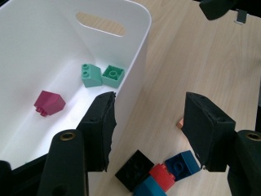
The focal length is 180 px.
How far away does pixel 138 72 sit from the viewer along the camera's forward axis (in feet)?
0.72

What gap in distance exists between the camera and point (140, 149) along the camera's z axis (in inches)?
11.00

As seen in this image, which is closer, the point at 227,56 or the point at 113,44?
the point at 113,44

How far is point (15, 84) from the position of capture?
0.899 feet

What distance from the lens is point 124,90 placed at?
18.1 cm

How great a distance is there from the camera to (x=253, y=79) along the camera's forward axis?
1.101 feet

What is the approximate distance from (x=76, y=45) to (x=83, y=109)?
12.2cm

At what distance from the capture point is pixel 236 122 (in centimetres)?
29.5

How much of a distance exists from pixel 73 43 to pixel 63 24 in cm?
4.2

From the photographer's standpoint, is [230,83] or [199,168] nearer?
[199,168]

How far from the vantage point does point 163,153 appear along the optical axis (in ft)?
0.90

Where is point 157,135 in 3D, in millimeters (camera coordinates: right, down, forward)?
(44, 62, 289)

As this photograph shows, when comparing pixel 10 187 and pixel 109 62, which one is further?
pixel 109 62

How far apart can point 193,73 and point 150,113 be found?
122mm

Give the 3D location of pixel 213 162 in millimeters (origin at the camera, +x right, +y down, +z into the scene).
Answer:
(33, 25, 69)

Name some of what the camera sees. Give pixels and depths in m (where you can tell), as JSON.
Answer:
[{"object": "bin wall", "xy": [135, 82]}, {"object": "black brick", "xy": [138, 166], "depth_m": 0.248}]

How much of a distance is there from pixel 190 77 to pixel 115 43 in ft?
0.52

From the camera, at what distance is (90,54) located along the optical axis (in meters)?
0.35
